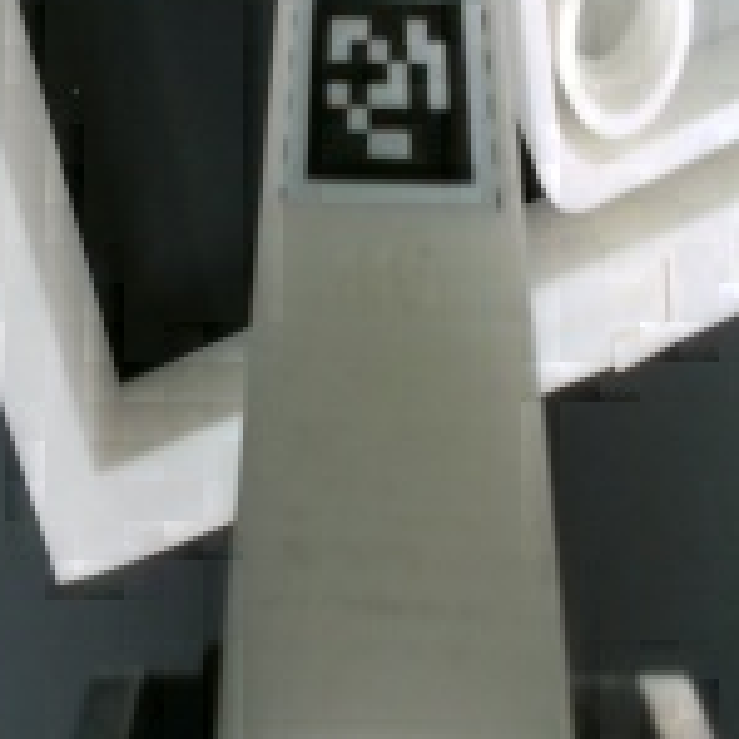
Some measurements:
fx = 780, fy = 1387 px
How far back from the lens is point (701, 47)?
234 millimetres
Compute the norm of the vector from point (721, 726) to point (672, 582).
48 millimetres
For the log: distance between point (176, 156) and point (12, 121)?
47 millimetres
please estimate depth for point (12, 121)
210 millimetres
Of point (176, 156) and point (721, 726), which is a longer way from the camera?
point (721, 726)
Does point (672, 582) appear deeper in the image than point (553, 37)? Write 1 for yes and 0 for no.
1
Where along the depth axis is point (696, 91), counting from the camera?
223 millimetres
